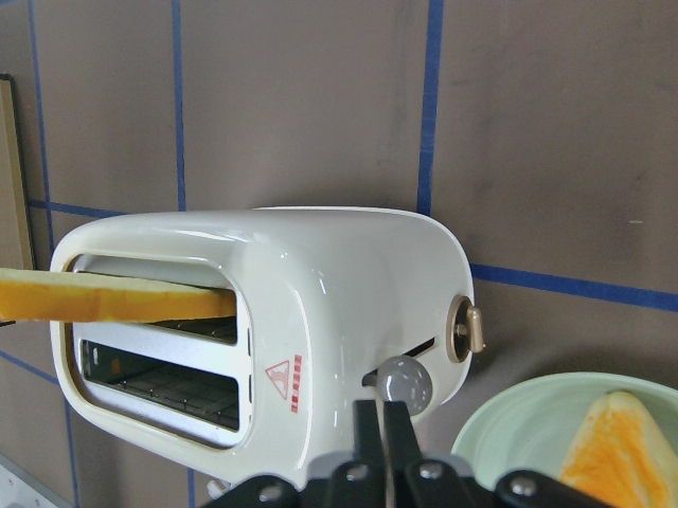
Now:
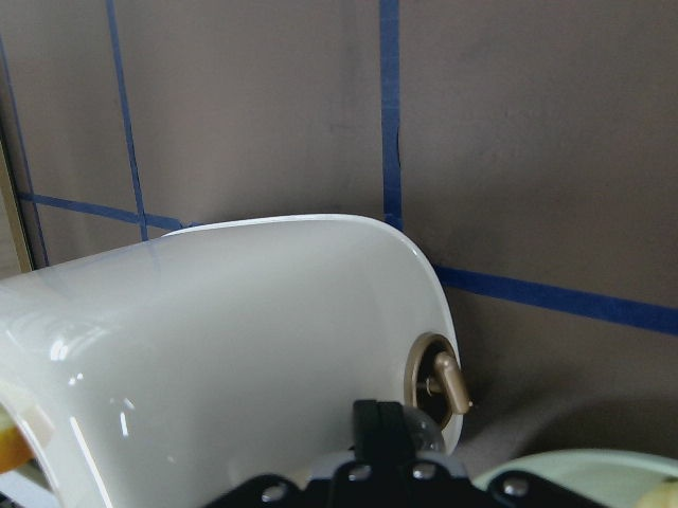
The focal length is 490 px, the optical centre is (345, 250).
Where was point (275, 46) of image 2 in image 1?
[337, 100]
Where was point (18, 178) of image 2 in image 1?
[32, 186]
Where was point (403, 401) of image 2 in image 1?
[449, 339]
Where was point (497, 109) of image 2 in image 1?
[503, 157]
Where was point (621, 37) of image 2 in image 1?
[582, 121]
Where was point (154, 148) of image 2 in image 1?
[206, 167]
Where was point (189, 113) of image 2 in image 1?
[247, 142]
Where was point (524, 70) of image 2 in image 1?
[523, 135]
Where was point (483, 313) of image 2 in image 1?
[486, 293]
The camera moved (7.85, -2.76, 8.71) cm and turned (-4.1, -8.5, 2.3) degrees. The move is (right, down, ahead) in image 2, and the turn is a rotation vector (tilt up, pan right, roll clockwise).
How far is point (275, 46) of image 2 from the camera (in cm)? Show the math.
Same point in image 1: (337, 100)
Lens distortion: small
Corrected for the turn = (337, 100) rotated by (4.1, 8.5, -2.3) degrees = (404, 58)
Disparity in x = 404 - 275 = 129 px
Pixels from centre = 404 - 345 = 59 px
Depth = (focal length * move right - pixels from centre * move ahead) / disparity = (490 * 7.85 - 59 * 8.71) / 129 = (3846.5 - 513.89) / 129 = 3332.61 / 129 = 25.8 cm
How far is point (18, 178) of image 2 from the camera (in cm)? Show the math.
Same point in image 1: (32, 186)
Lens distortion: small
Corrected for the turn = (32, 186) rotated by (4.1, 8.5, -2.3) degrees = (121, 167)
Disparity in x = 121 - 18 = 103 px
Pixels from centre = 121 - 345 = -224 px
Depth = (focal length * move right - pixels from centre * move ahead) / disparity = (490 * 7.85 - (-224) * 8.71) / 103 = (3846.5 - (-1951.04)) / 103 = 5797.54 / 103 = 56.3 cm
